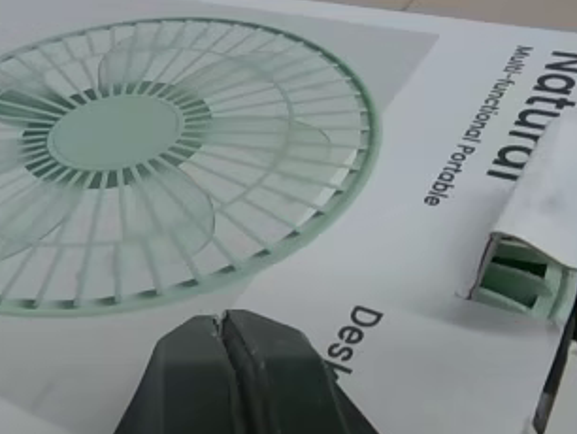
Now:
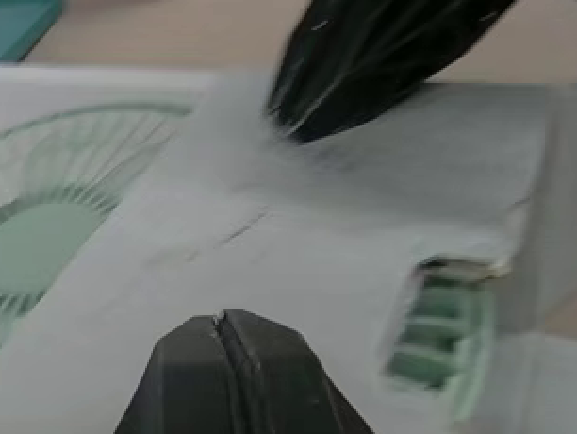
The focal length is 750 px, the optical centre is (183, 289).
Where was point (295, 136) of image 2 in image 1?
moved
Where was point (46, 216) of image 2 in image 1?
[123, 106]
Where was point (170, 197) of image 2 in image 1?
[256, 100]
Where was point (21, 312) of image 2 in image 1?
[92, 186]
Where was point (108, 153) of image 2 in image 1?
[190, 60]
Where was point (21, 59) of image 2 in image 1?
hidden
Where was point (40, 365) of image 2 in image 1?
[113, 231]
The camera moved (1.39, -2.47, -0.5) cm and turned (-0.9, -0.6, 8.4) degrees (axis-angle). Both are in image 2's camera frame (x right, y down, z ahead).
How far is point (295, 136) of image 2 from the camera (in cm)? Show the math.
Match in image 1: it moved, so can't triangulate
Depth by eye ≈ 16.5 cm
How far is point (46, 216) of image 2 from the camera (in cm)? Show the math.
Match in image 1: (123, 106)
Lens distortion: small
Without the rotation = (123, 106) rotated by (0.9, 0.6, -8.4) degrees = (104, 104)
Shift in y = 104 - 216 = -112 px
Pixels from centre = 104 - 289 = -185 px
Depth = (focal length · move down - pixels from centre · move ahead) / shift = (750 · (-2.47) - (-185) · (-0.5)) / (-112) = (-1852.5 - 92.5) / (-112) = -1945 / (-112) = 17.4 cm
